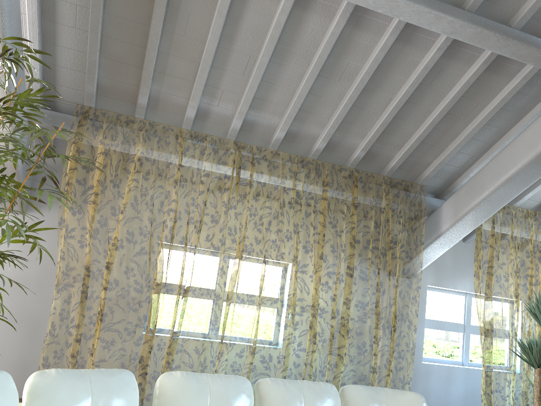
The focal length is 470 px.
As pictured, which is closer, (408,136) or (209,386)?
(209,386)

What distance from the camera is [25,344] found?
14.3ft

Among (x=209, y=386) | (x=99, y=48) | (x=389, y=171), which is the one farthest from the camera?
(x=389, y=171)

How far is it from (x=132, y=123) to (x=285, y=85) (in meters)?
7.11

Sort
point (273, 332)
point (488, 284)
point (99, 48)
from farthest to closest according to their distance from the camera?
point (488, 284), point (273, 332), point (99, 48)

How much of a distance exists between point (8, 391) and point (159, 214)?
28.2 ft

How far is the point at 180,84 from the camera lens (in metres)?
4.00

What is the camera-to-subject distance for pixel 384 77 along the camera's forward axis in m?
3.98

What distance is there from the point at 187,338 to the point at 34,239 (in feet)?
21.0

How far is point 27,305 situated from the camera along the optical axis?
14.4ft

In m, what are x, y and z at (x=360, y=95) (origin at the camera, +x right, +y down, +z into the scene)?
(0.79, -0.94, 4.14)

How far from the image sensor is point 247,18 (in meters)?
3.51

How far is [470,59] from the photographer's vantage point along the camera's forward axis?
12.6ft

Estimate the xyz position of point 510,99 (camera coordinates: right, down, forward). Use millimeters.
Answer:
(2150, -927, 4204)

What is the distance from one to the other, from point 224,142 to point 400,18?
7.33 metres

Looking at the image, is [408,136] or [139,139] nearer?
[408,136]

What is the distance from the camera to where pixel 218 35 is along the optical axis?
355 centimetres

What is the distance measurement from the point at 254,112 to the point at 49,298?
2625 millimetres

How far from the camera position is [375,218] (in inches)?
415

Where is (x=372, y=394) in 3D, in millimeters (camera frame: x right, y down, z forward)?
(541, 1015, 2491)

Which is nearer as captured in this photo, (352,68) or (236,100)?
(352,68)

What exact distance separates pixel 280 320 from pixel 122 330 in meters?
3.11

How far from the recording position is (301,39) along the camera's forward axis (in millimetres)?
3668
